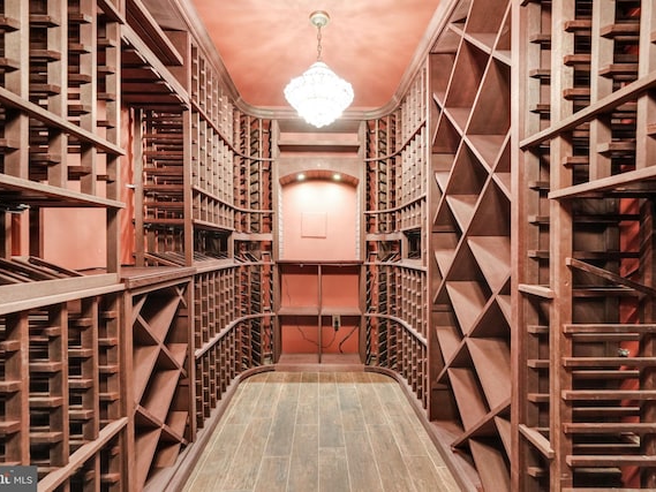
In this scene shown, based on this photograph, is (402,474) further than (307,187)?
No

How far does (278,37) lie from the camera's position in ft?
9.37

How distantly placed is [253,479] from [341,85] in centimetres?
263

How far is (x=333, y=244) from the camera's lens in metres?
4.41

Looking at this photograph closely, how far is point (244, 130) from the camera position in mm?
3872

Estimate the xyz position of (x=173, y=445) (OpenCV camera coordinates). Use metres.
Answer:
(-0.88, 1.14, 2.13)

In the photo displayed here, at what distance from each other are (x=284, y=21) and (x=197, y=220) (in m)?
1.55

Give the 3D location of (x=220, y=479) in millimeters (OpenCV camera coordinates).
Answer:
(-597, 1301, 2081)

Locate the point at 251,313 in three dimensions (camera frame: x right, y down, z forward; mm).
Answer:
(-789, 703, 3871)

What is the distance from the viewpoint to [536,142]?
1.33 m

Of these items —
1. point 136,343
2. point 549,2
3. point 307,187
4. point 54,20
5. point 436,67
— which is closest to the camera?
point 54,20

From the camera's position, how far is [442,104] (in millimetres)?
2516

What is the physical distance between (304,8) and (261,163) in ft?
5.63

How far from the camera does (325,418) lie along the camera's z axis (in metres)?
2.82

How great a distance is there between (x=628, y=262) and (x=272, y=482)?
6.55 feet

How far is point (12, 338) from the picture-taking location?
94cm

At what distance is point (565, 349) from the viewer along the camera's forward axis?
1202mm

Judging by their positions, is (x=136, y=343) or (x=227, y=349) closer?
(x=136, y=343)

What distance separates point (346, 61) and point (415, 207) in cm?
139

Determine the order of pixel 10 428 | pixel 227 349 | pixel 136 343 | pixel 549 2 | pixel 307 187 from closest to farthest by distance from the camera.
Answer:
pixel 10 428
pixel 549 2
pixel 136 343
pixel 227 349
pixel 307 187

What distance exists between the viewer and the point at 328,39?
2887mm

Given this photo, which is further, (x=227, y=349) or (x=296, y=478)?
(x=227, y=349)

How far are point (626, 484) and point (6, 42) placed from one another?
8.00ft
